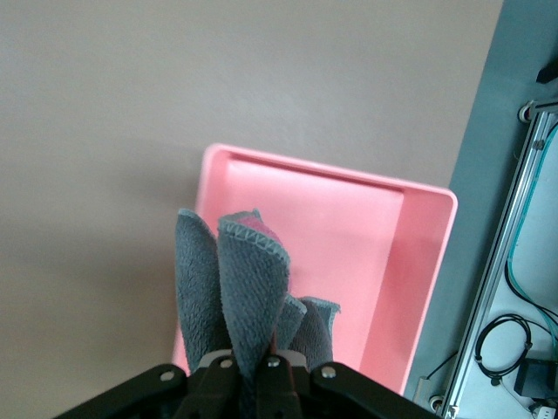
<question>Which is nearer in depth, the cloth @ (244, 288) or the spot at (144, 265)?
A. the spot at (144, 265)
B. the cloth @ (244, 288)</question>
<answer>B</answer>
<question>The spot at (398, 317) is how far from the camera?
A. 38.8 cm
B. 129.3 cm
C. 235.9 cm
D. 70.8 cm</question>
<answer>A</answer>
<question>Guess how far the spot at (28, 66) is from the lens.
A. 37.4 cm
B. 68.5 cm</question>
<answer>A</answer>
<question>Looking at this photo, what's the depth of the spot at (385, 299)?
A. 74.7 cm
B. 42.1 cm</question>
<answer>B</answer>
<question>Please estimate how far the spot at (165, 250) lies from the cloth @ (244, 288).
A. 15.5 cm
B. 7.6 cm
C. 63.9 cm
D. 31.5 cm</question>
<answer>D</answer>
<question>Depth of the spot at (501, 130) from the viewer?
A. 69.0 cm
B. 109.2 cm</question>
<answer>B</answer>
